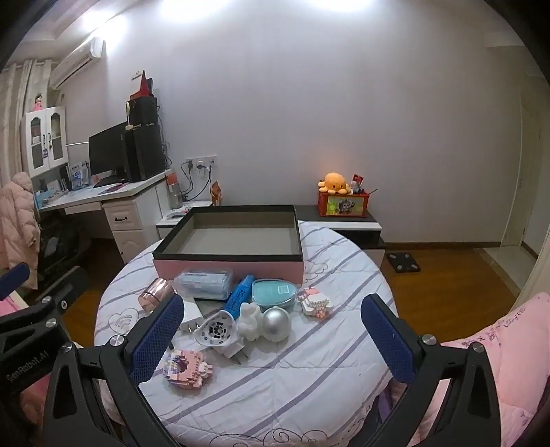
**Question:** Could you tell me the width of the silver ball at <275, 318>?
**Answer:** ~3.8 cm

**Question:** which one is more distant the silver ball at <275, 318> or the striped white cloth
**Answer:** the silver ball

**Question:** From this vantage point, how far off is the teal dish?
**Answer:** ~31.3 cm

